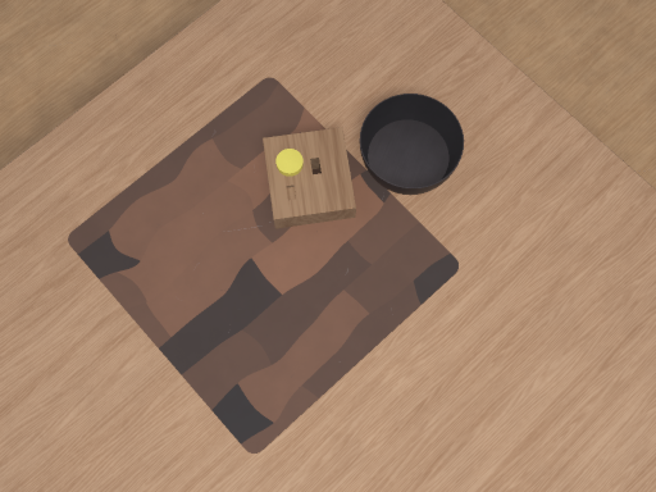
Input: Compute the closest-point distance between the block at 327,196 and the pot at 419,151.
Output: around 1.8 cm
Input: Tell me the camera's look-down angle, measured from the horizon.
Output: around 72 deg
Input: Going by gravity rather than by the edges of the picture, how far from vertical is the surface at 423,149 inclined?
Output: around 90 deg
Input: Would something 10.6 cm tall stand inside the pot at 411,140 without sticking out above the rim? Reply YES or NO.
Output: NO
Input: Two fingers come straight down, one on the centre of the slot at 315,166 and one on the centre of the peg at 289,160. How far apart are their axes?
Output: around 3.5 cm
